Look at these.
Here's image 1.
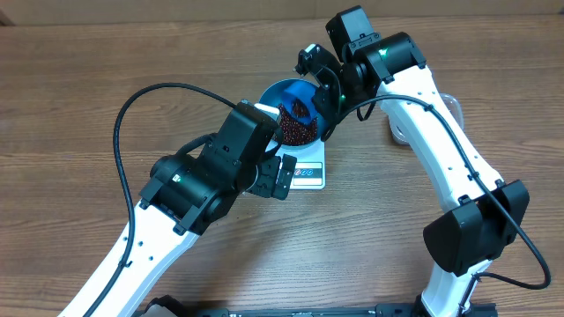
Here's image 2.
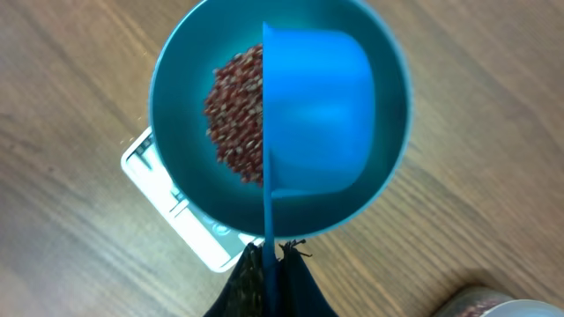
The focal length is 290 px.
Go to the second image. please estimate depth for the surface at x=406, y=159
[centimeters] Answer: 27.7 cm
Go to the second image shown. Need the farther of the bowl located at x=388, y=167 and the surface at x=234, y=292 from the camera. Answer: the bowl located at x=388, y=167
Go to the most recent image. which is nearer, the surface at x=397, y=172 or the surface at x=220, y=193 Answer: the surface at x=220, y=193
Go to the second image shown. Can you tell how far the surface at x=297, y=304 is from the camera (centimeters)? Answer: 5.8 cm
